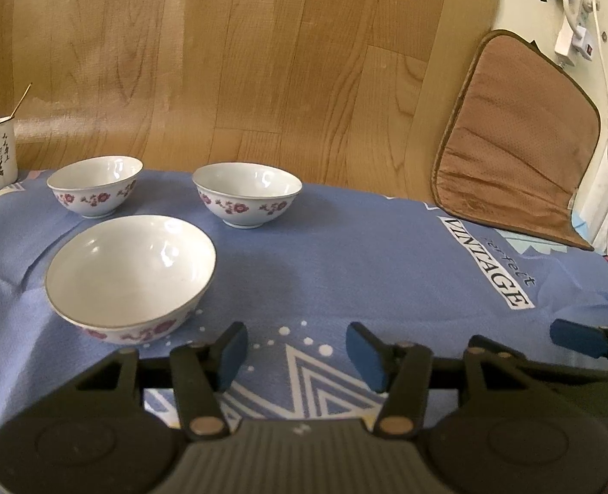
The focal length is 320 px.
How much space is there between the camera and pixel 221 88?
0.348 metres

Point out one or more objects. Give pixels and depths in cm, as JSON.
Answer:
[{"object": "soft blue cloth", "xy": [358, 261], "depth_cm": 23.6}]

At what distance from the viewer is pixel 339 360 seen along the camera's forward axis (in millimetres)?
153

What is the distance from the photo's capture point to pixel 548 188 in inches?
17.46

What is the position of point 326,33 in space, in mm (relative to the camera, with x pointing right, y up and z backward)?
(28, 258, -323)

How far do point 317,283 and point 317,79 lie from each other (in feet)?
0.901

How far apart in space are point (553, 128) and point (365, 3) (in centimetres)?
35.9

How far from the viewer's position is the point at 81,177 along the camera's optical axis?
0.240 m

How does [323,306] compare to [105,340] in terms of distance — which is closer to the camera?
[105,340]

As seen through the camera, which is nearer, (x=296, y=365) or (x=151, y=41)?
(x=296, y=365)

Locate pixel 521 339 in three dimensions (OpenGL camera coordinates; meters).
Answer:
(0.156, -0.065, -0.182)

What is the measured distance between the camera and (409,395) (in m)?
0.068

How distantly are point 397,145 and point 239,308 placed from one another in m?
0.337

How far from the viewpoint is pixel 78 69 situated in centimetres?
29.5

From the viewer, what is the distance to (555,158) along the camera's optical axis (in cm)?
41.0

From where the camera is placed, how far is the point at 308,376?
0.142 m

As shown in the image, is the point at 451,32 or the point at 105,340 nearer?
the point at 105,340

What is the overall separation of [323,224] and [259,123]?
182 mm
